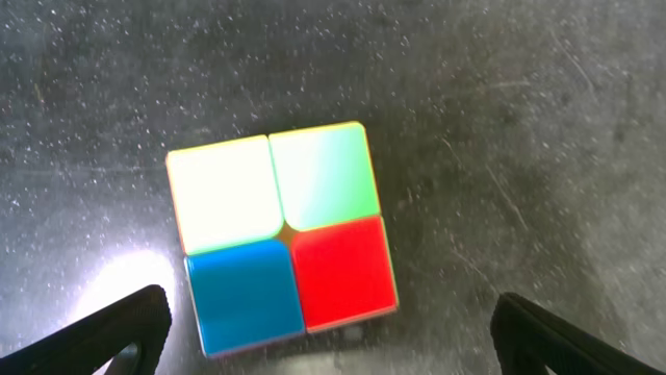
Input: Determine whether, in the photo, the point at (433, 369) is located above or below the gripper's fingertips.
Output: In the photo, the point at (433, 369) is below the gripper's fingertips.
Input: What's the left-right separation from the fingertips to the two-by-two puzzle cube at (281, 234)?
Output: Something like 1.3 centimeters left.
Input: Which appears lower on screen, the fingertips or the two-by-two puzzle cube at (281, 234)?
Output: In the image, the fingertips appear lower than the two-by-two puzzle cube at (281, 234).
